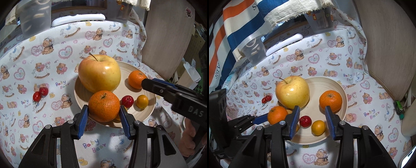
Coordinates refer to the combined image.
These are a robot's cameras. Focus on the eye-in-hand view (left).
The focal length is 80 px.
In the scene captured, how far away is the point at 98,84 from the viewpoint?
13.5 centimetres

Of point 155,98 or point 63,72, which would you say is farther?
point 63,72

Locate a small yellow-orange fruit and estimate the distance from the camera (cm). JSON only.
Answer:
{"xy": [142, 101], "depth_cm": 15.0}

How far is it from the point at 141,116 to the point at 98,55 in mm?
156

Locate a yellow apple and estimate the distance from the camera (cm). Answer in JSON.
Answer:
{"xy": [99, 73], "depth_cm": 12.8}

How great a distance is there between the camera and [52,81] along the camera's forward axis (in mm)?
184

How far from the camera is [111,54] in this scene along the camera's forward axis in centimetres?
25.2

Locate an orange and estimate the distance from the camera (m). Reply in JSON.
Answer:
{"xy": [104, 106], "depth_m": 0.100}

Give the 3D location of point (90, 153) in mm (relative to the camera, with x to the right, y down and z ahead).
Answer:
(-22, 120, 102)

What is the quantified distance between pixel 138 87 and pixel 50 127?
0.193 m

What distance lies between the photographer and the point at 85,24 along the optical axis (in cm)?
14.2

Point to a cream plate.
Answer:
[148,98]

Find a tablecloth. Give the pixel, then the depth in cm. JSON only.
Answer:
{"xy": [80, 38], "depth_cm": 16.2}

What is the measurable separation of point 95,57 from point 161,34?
11.25 inches

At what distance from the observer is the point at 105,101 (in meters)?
0.103

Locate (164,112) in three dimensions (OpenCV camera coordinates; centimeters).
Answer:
(16.6, 7.2, 15.9)

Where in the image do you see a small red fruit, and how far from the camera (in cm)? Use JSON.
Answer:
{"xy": [127, 101], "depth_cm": 15.3}

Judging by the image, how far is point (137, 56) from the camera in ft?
1.088

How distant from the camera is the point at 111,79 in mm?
136

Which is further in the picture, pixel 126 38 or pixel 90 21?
pixel 126 38

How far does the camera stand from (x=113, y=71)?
5.31 inches

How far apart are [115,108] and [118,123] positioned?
2.03 inches

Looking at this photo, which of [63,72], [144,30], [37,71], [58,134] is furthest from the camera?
[144,30]
